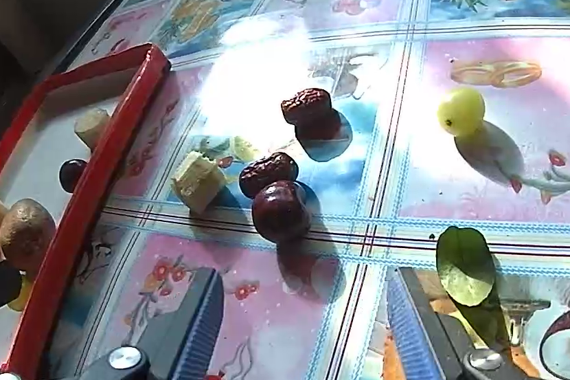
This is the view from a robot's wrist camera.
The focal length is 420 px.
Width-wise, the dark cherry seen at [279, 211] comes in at 25 mm.
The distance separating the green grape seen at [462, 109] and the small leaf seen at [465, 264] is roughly 73 mm.
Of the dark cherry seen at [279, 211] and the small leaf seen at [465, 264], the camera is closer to the small leaf.
